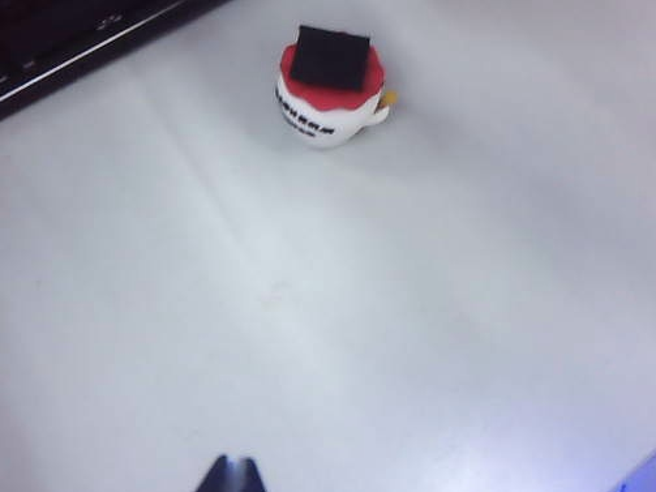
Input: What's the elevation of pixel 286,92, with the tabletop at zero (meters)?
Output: 0.040 metres.
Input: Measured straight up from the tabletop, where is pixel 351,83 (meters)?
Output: 0.052 metres.
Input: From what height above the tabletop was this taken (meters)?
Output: 0.261 metres.
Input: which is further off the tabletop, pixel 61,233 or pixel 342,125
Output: Pixel 342,125.
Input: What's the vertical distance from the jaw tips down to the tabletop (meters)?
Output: 0.159 metres.
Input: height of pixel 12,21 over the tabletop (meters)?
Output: 0.035 metres.
